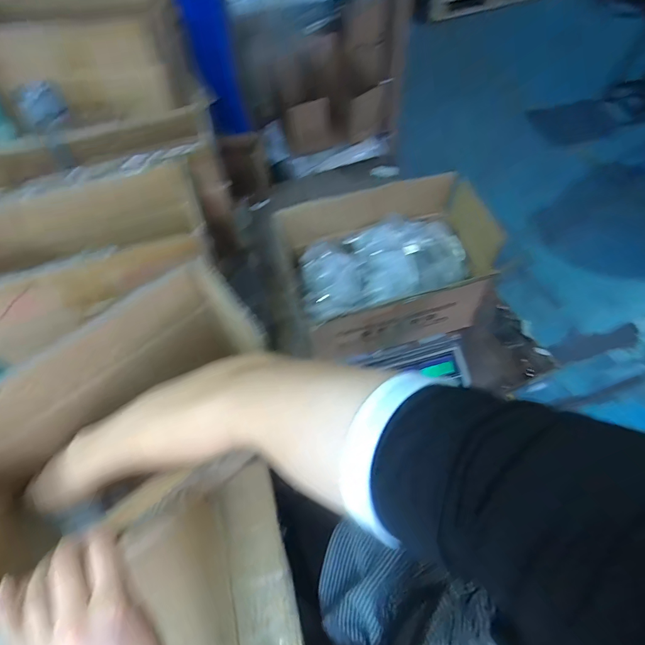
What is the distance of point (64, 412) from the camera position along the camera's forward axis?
0.433 meters

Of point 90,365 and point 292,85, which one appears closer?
point 90,365

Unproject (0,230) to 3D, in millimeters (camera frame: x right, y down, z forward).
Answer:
(-422, -121, 510)

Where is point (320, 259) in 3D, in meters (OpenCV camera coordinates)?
(-0.004, -0.100, 0.624)

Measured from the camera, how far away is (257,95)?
5.328ft

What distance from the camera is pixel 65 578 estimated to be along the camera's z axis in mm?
264

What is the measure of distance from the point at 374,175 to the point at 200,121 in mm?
696

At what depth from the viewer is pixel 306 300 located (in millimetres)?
613

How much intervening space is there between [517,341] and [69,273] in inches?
32.08

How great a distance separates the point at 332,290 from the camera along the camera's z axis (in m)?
0.618

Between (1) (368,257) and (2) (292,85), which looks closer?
(1) (368,257)

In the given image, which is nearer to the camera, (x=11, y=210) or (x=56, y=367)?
(x=56, y=367)

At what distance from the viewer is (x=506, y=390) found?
0.759 meters

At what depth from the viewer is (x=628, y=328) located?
1.403 meters

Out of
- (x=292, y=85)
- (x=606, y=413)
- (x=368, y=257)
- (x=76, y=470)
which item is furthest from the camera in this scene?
(x=292, y=85)

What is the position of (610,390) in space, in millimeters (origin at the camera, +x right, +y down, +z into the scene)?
(901, 212, 1220)

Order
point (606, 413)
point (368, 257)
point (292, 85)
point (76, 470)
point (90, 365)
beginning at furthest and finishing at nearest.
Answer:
point (292, 85) > point (606, 413) > point (368, 257) > point (90, 365) > point (76, 470)

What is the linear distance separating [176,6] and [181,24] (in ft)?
0.133

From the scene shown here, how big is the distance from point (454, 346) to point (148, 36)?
742 mm

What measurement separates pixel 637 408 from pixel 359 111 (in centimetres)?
143.4

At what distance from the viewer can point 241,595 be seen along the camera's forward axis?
1.482 ft

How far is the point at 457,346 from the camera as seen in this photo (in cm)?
72.4

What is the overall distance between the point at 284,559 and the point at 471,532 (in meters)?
0.385
